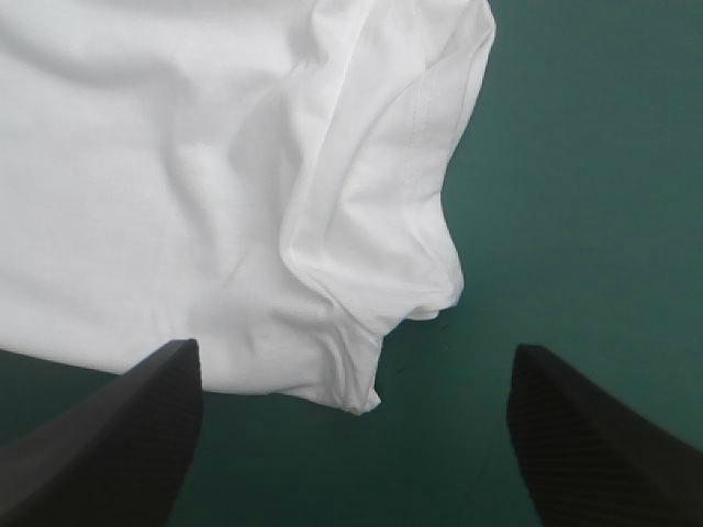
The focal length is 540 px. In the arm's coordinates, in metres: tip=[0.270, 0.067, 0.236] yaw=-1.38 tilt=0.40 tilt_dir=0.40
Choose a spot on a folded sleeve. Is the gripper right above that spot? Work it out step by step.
Folded sleeve: at (385, 220)
Going straight down, the gripper lands at: (376, 317)
Offset right in the image: about 0.003 m
Offset up in the image: about 0.046 m
Image right, in the arm's axes = (cos(yaw), sin(yaw)) = (cos(-1.38), sin(-1.38)) = (0.190, -0.982)
Image up, in the arm's axes = (-sin(yaw), cos(yaw)) = (0.982, 0.190)
Move = offset right * image right + offset up * image up = 0.003 * (0.190, -0.982) + 0.046 * (0.982, 0.190) = (0.046, 0.006) m
New position = tip + move = (0.270, 0.067) + (0.046, 0.006) = (0.316, 0.073) m
Distance to move = sqrt(0.046^2 + 0.006^2) = 0.046 m
Lined up (within 0.02 m)? 0.046 >= 0.02, so no
